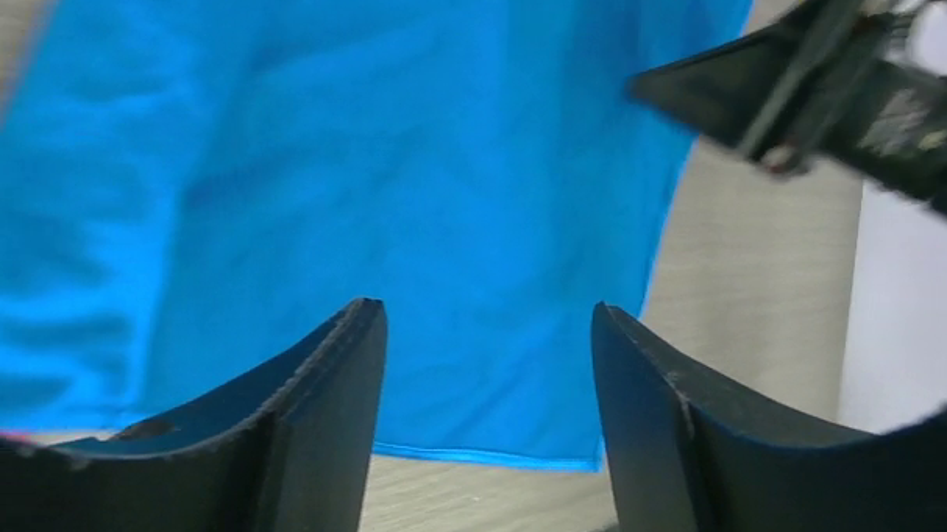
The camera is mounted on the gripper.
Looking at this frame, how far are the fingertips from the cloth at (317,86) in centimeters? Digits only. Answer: 18.3
